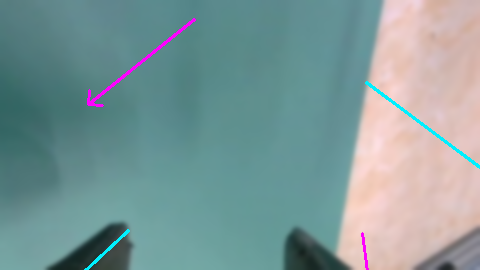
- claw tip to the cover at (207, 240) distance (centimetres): 10.4
